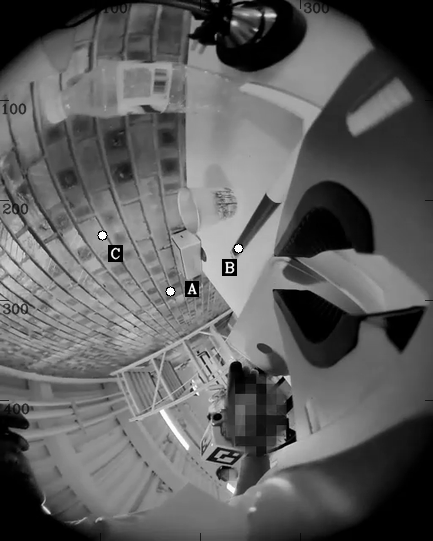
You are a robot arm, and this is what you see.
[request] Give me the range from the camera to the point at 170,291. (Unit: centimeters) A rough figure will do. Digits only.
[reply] 66
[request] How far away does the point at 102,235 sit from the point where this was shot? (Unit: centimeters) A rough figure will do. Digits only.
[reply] 28
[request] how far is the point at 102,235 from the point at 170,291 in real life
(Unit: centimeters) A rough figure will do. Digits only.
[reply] 44
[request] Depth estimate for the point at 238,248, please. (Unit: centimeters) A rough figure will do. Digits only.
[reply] 24
